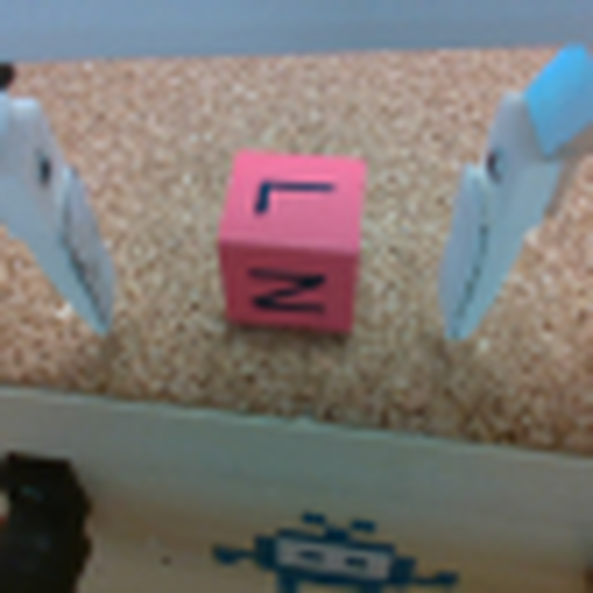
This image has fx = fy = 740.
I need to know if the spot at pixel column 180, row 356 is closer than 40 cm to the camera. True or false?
true

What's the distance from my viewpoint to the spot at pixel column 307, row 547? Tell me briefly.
Looks like 26.7 cm.

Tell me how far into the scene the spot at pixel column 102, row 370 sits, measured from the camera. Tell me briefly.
Maybe 20.1 cm.

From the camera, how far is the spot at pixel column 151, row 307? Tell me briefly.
It's 21.5 cm away.

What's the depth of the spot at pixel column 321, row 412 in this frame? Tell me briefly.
About 19.4 cm.

